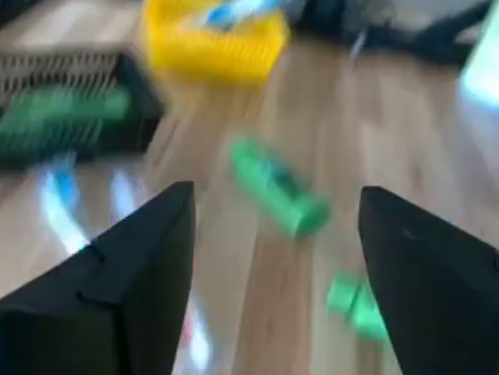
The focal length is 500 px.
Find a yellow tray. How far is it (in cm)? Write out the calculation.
Location: (234, 56)
Endpoints: (145, 24), (285, 44)
Size in the image = √((285 − 145)² + (44 − 24)²) = 141 px
True size ≈ 14.6 cm
Distance from the camera = focal length × true size / size in the image = 500 × 14.6 / 141 = 51.8 cm
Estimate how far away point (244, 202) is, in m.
0.398
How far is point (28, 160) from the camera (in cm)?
36.8
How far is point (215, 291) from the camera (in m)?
0.323
